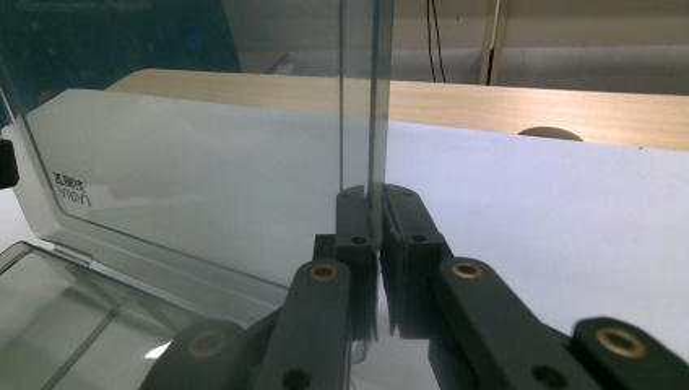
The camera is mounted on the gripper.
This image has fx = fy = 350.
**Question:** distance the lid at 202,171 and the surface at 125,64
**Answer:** Around 48 millimetres

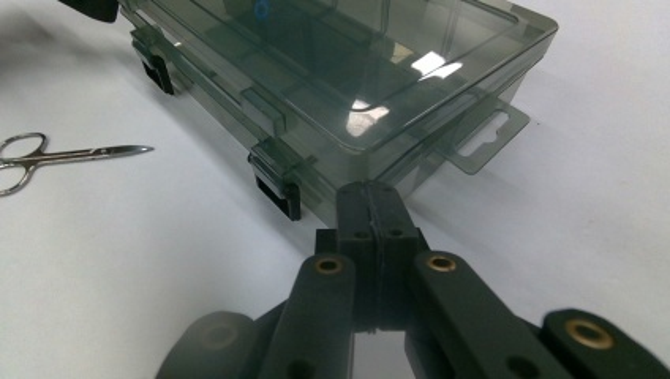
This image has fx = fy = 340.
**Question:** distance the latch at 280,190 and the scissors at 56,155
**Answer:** Around 138 millimetres

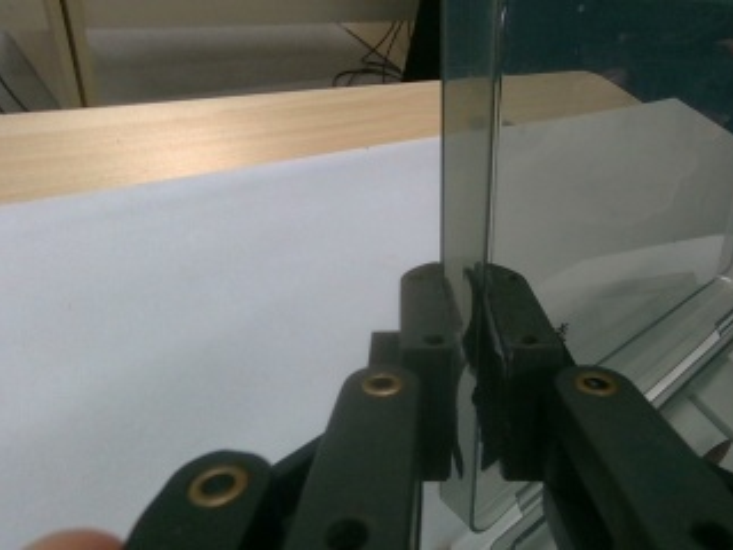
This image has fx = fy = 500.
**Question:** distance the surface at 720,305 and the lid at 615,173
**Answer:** Around 103 millimetres

